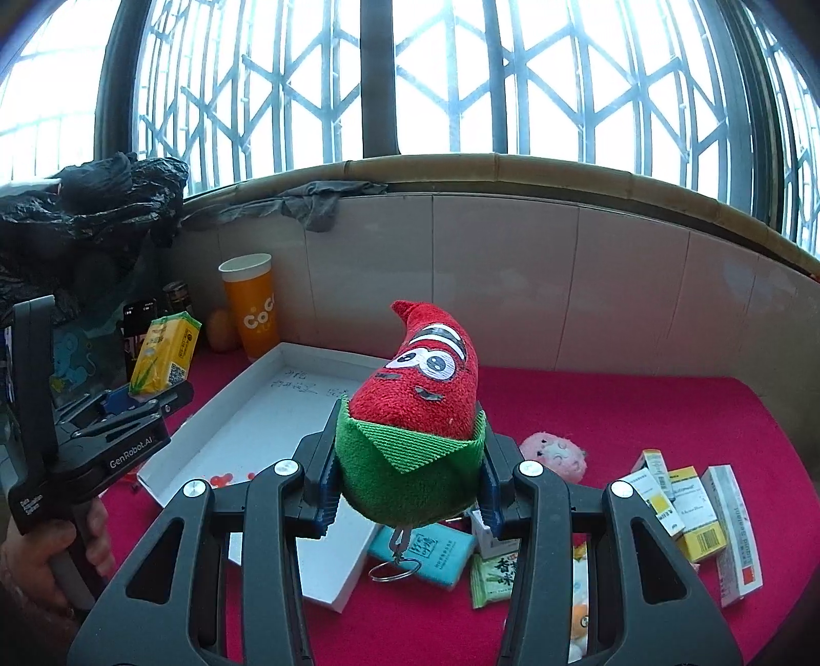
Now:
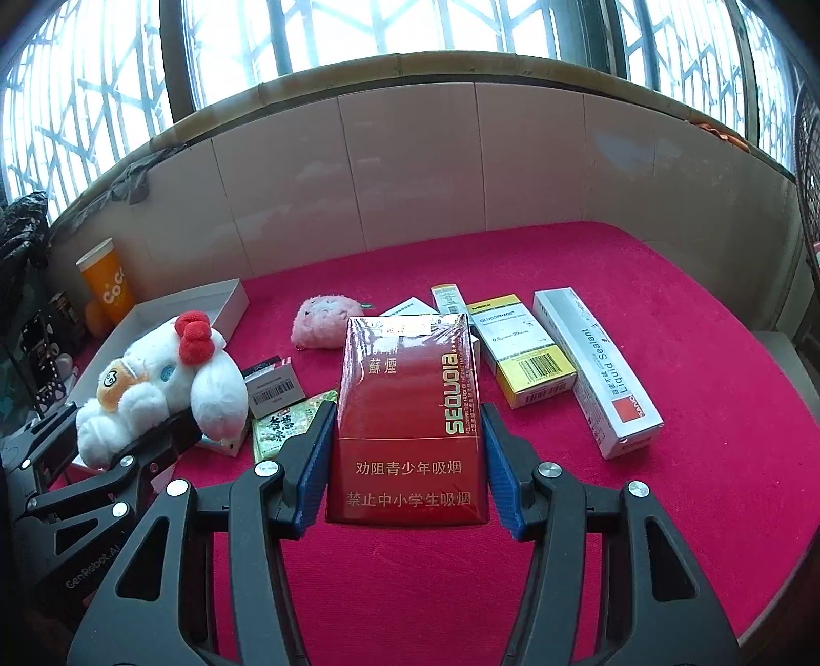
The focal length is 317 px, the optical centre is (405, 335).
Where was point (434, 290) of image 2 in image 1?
[646, 454]
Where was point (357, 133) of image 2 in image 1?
[587, 251]
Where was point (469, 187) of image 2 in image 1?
[657, 332]
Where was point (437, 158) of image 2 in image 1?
[644, 298]
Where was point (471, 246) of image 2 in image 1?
[647, 391]
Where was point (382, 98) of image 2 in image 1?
[616, 222]
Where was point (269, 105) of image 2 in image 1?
[500, 182]
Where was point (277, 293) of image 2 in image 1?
hidden
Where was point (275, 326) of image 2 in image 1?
hidden
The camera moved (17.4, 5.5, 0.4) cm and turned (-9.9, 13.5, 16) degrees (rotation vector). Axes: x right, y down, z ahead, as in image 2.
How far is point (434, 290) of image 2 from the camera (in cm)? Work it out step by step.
Match in image 1: (646, 454)
Lens distortion: too large to triangulate
Depth by eye ≈ 29.9 cm
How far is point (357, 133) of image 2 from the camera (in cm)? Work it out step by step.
Match in image 1: (587, 251)
Lens distortion: too large to triangulate
Depth by eye ≈ 37.2 cm
